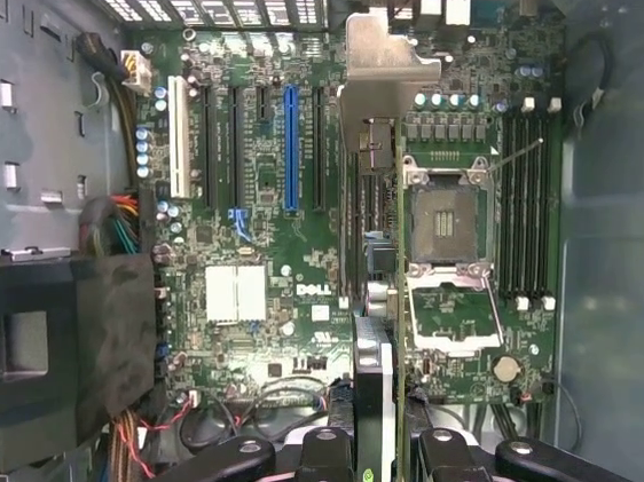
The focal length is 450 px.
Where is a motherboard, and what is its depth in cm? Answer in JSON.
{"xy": [252, 293], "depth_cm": 34.1}
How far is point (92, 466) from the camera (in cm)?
27.4
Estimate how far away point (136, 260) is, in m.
0.295
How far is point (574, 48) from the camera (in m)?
0.324
